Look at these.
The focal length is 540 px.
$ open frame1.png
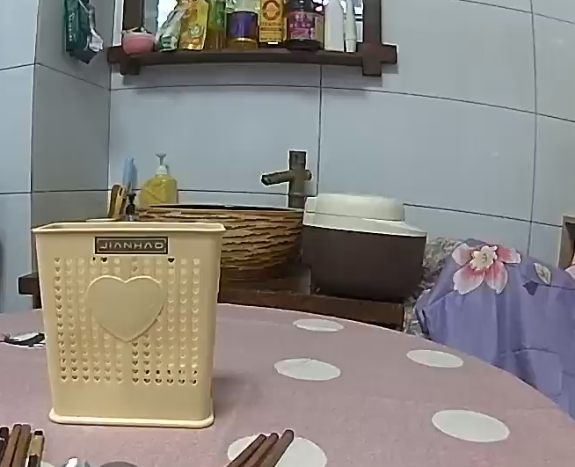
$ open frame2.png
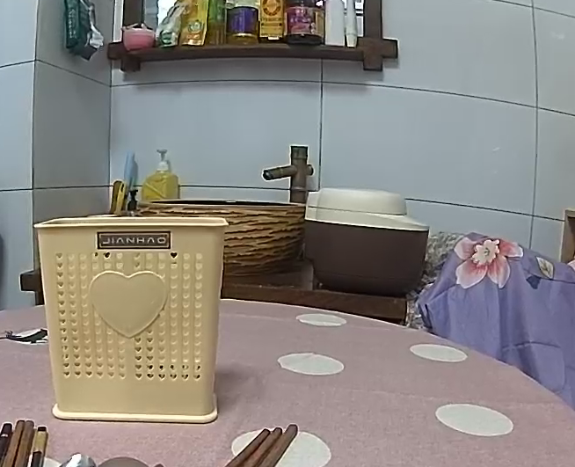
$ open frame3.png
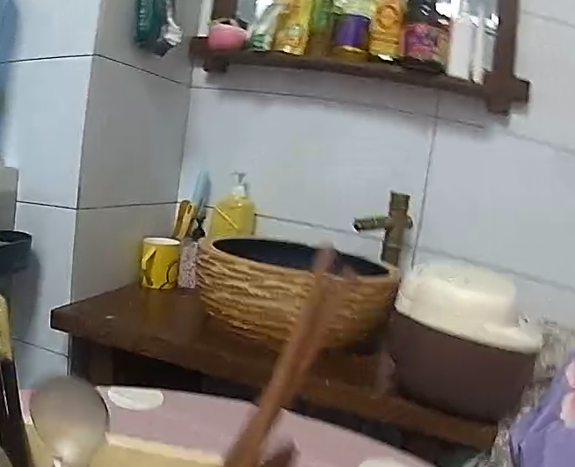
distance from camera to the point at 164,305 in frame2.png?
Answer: 38.8 centimeters
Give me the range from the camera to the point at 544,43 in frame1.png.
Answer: 135.5 centimeters
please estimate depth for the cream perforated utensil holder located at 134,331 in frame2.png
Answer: 38.5 centimeters
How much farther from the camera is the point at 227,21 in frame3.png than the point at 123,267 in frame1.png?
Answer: 84.5 centimeters
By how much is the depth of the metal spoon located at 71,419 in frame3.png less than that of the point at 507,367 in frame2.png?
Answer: 39.1 centimeters
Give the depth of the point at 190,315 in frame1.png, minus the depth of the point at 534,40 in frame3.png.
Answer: -70.6 centimeters
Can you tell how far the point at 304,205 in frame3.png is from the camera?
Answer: 126.8 centimeters
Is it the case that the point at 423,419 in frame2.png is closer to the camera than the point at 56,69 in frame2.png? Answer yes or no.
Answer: yes
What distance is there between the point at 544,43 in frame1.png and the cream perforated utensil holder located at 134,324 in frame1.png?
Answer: 143.6 centimeters
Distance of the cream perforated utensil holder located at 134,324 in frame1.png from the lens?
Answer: 38.4 centimeters
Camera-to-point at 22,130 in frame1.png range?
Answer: 110.5 centimeters
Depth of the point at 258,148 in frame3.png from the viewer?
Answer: 128.9 centimeters
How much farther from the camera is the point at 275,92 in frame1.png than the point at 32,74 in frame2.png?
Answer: 35.6 centimeters
